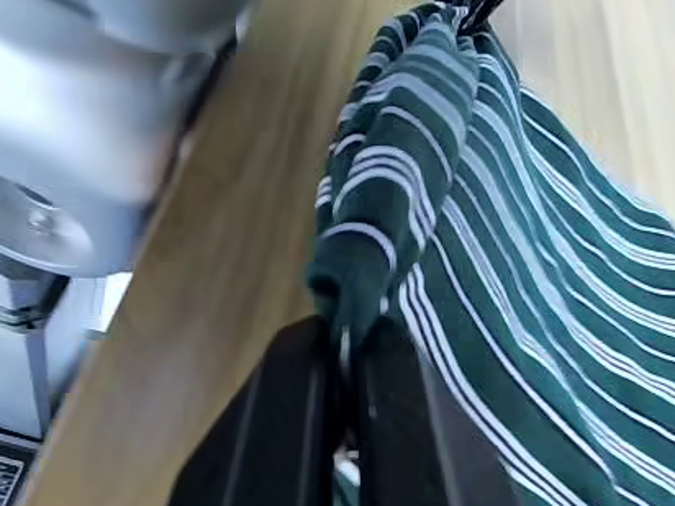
Input: whether point (372, 136) is farther from the viewer than point (395, 228)
Answer yes or no.
Output: yes
Input: distance camera point (136, 28)
In inches, please. Tell me briefly.
Output: The depth is 3.6 in.
Input: Distance of point (487, 233) relative to point (395, 228) (inches)? Tell me briefly.
Output: About 4.1 in apart.
Input: For this image, determine the depth of point (647, 352). In inches, please. Tell me briefly.
Output: I'd say 8.5 in.
Input: I want to know how far point (487, 233) is from the camera. In inches, please. Tell me briefly.
Output: 7.6 in or so.
Input: What is the depth value of point (300, 446) (inches)? Tell me briefly.
Output: It's roughly 2.4 in from the lens.
Input: What is the depth value of point (544, 377) (inches)? Tell me briefly.
Output: 7.0 in.
